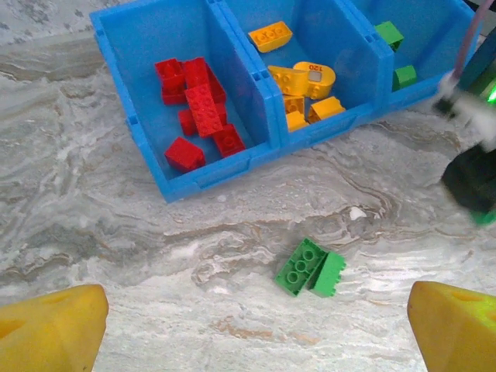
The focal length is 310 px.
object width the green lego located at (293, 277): 32 millimeters
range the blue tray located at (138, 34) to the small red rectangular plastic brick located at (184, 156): 179 millimeters
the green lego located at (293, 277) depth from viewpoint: 356 millimeters
